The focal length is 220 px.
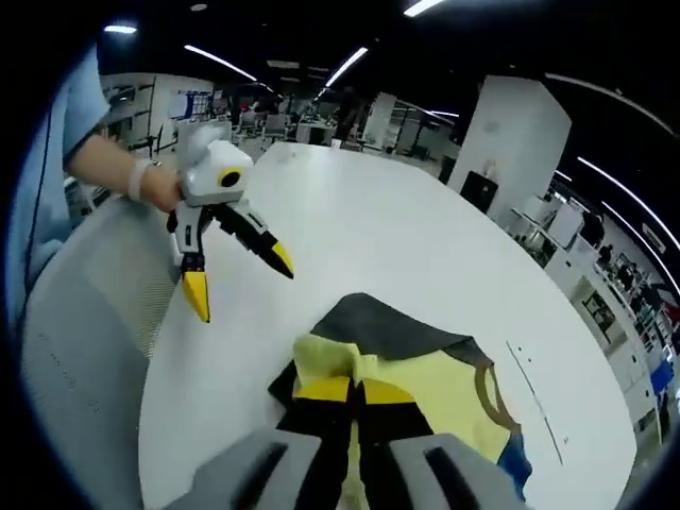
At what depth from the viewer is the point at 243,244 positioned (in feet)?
0.893

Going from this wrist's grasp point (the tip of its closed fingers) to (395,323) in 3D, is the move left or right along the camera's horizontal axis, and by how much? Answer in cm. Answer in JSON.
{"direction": "right", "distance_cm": 4.9}

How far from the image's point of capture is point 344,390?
94 millimetres

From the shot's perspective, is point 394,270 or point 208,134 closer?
point 208,134

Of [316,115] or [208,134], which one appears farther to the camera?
[316,115]

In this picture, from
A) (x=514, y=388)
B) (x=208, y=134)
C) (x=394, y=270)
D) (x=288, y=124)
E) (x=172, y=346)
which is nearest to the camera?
(x=208, y=134)

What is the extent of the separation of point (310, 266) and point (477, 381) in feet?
1.050

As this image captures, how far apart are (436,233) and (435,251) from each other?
0.121 metres

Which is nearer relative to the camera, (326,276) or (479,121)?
(326,276)

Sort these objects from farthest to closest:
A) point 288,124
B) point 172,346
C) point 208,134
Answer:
point 288,124, point 172,346, point 208,134

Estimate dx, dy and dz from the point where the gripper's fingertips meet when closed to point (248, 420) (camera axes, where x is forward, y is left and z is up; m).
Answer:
(0.042, 0.115, -0.092)

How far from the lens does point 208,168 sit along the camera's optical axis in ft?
0.571

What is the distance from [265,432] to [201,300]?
158 millimetres

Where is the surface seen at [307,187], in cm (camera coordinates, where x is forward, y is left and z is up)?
(66.6, 14.0, 27.0)

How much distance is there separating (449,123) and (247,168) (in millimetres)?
6238

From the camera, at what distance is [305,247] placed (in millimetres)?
415

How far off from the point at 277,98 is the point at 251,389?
21.174 feet

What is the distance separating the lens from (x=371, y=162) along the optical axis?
1285 millimetres

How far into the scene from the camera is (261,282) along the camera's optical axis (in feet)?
1.050

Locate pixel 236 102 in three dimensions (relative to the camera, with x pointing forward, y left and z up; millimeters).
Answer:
(4087, 3078, 4538)

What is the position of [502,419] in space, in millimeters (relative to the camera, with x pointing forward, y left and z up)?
(202, -202, -198)

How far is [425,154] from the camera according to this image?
5176mm

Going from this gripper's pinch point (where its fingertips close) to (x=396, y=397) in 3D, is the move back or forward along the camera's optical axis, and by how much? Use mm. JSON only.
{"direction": "back", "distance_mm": 40}

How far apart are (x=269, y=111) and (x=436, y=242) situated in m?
6.084

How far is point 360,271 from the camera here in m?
0.397

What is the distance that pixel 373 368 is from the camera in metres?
0.232

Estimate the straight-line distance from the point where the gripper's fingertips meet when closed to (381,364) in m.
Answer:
0.135
